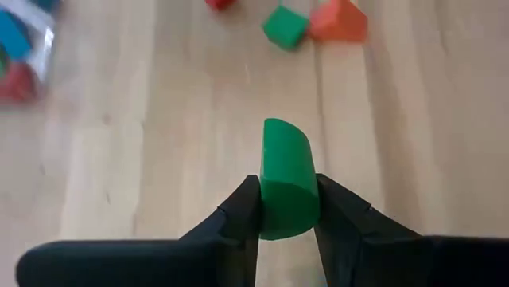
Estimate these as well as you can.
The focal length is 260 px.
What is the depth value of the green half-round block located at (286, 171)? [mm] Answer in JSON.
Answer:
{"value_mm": 88}
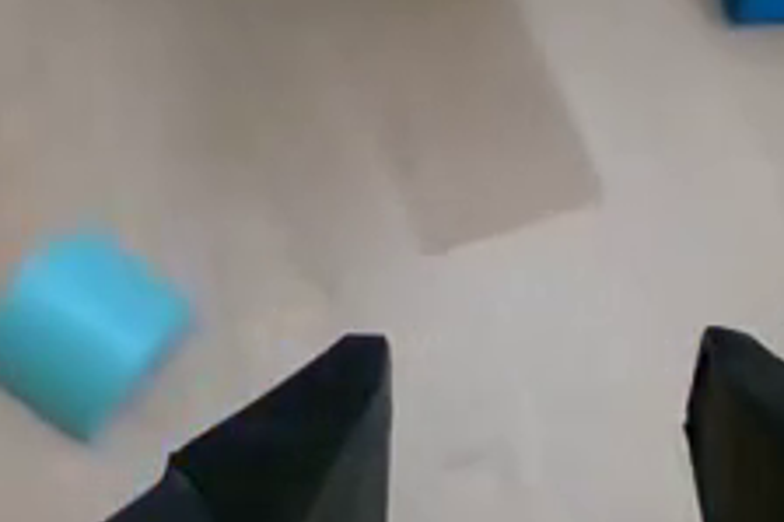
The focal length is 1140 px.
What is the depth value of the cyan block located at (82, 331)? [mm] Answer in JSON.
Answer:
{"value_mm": 222}
